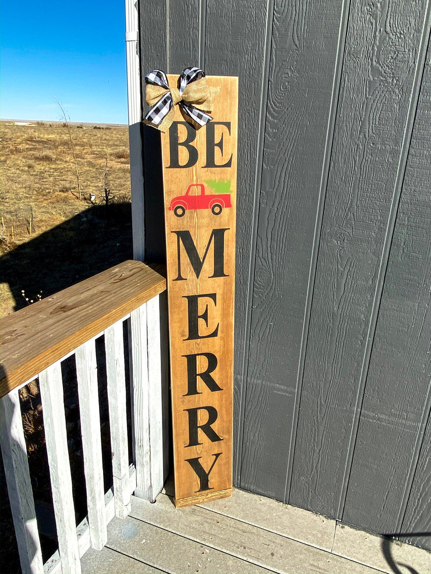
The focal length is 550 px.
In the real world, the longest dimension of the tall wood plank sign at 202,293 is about 1.56 m.
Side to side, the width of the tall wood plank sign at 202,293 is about 0.24 m.
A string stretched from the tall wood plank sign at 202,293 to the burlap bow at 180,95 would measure 0.70 m.
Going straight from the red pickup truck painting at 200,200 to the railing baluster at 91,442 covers 0.91 m.
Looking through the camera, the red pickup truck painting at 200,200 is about 1.90 m away.
